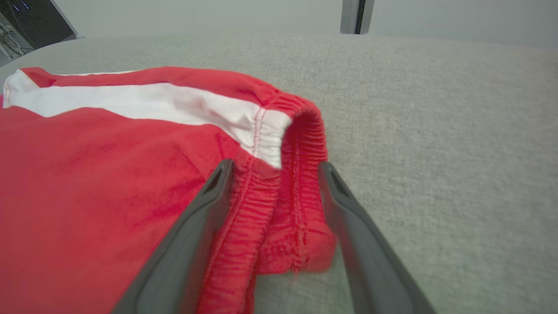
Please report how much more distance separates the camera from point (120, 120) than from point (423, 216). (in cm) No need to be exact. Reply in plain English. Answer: Seen from the camera, point (120, 120) lies further off than point (423, 216) by about 5 cm.
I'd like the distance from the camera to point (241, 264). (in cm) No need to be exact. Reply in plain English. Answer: The depth at point (241, 264) is 8 cm.
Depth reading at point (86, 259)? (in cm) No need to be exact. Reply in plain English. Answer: From the lens, point (86, 259) is about 9 cm away.
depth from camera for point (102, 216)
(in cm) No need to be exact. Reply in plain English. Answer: The picture puts point (102, 216) at a depth of 11 cm.
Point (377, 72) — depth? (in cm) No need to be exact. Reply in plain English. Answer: The distance from the camera to point (377, 72) is 18 cm.
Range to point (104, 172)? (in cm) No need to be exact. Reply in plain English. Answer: Point (104, 172) sits 12 cm from the camera.
